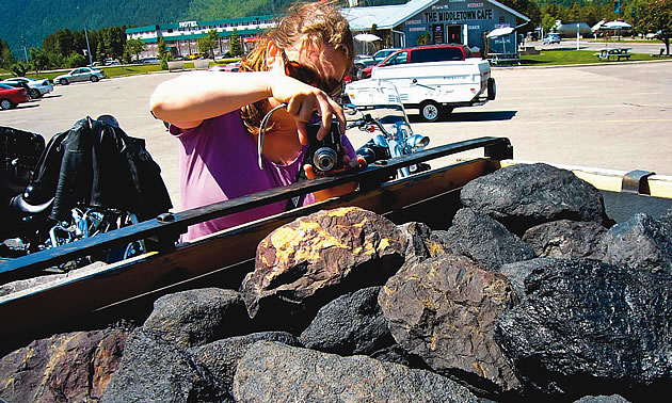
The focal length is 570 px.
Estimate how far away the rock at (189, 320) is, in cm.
153.4
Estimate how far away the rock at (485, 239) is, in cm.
203.3
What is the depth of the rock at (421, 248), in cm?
181.2
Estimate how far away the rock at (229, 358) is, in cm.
144.0
